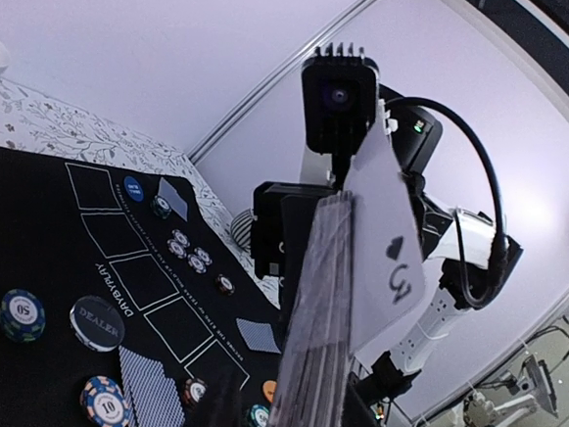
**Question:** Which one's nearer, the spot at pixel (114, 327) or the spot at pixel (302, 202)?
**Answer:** the spot at pixel (302, 202)

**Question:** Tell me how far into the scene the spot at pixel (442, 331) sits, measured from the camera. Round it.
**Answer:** 20 inches

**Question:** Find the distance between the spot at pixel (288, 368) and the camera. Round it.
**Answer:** 3 inches

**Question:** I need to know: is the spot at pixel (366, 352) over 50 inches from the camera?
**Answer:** nope

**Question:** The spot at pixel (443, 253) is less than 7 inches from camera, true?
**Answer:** nope

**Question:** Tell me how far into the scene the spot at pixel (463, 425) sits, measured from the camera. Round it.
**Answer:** 35 inches

